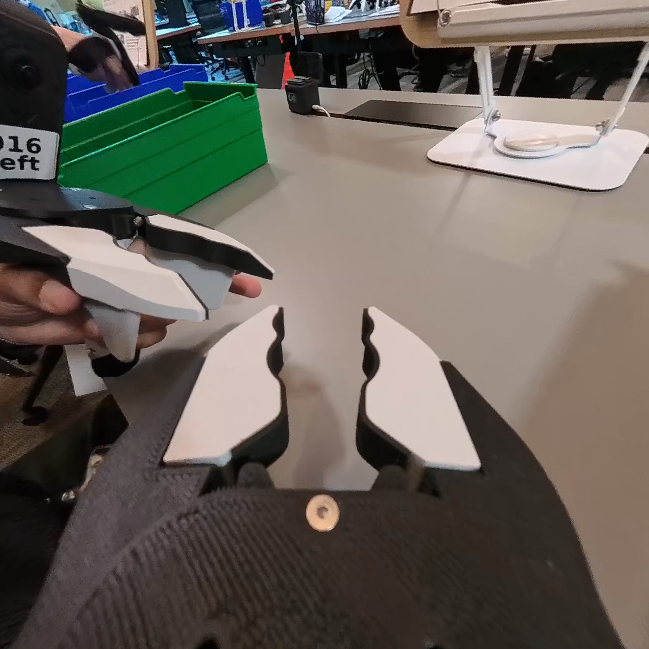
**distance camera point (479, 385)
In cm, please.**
18.5 cm

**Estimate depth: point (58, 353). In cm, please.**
106.3 cm

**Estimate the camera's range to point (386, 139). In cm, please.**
46.4 cm

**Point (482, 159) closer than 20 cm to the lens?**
No

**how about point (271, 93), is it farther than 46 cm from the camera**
Yes

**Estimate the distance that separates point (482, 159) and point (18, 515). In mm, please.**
597 mm

